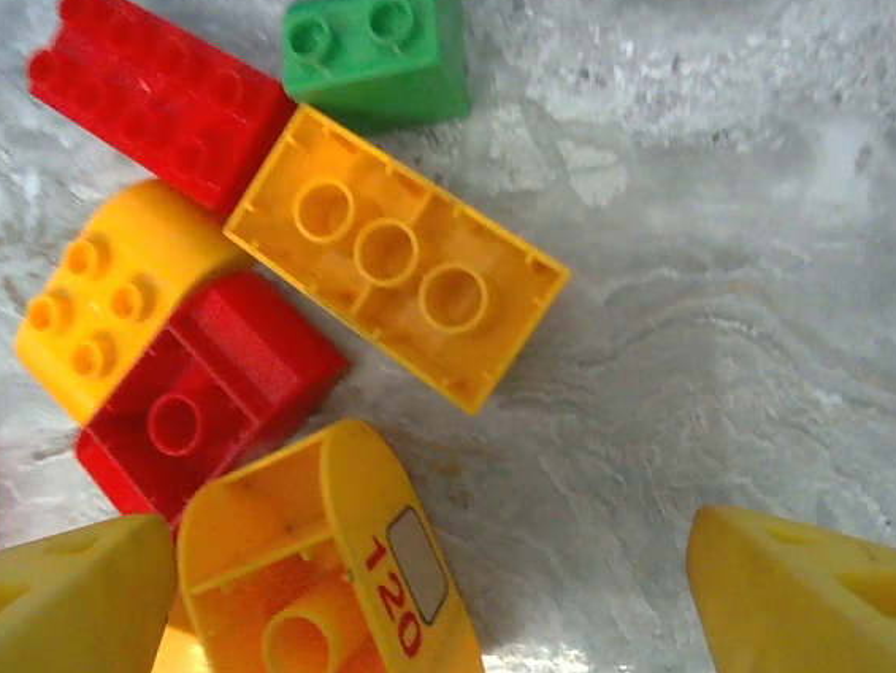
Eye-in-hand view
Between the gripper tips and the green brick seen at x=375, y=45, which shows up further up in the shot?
The green brick seen at x=375, y=45 is further up in the shot.

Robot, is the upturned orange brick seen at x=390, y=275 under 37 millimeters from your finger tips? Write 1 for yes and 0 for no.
0

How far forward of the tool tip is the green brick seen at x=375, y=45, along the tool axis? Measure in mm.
The remaining forward travel before the fingers are even with the green brick seen at x=375, y=45 is 56 millimeters.

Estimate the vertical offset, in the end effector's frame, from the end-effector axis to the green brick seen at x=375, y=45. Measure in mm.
In the end effector's frame, the vertical correction needed to align with the green brick seen at x=375, y=45 is 67 millimeters up.

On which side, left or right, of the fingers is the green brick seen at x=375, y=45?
Relative to the gripper, the green brick seen at x=375, y=45 is on the left.

